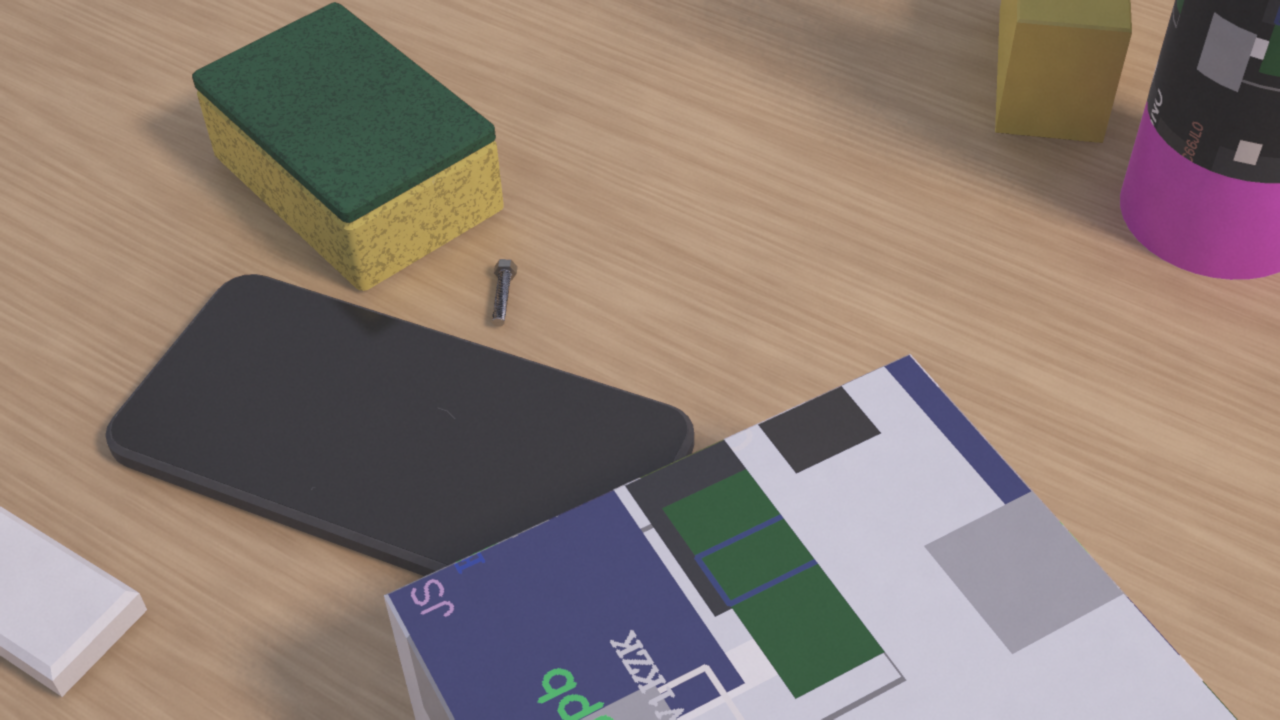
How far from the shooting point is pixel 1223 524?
429 mm

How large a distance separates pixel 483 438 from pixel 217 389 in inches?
3.13

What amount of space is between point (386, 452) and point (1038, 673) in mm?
191

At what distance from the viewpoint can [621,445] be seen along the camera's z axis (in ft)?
1.444

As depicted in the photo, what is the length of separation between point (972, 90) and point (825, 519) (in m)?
0.241

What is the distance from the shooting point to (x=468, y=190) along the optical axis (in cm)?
49.5

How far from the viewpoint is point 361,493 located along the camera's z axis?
431 millimetres

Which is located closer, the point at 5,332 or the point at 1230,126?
the point at 1230,126

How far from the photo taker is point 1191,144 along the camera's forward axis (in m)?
0.461

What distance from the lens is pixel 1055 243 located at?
0.500 m

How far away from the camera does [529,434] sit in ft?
1.454

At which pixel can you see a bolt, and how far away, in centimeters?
(502,290), 48.4 centimeters

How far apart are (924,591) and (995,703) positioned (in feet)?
0.097

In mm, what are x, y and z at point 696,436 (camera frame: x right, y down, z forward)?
(16, 22, 452)

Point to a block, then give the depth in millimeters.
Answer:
(1060, 66), 509 millimeters

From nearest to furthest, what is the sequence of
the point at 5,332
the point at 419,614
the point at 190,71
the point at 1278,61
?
the point at 419,614 < the point at 1278,61 < the point at 5,332 < the point at 190,71

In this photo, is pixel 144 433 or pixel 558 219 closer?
pixel 144 433

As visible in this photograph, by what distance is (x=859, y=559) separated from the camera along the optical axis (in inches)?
13.83

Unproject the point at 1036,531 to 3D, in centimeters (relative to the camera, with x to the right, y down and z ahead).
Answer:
(8.8, 3.8, 35.5)
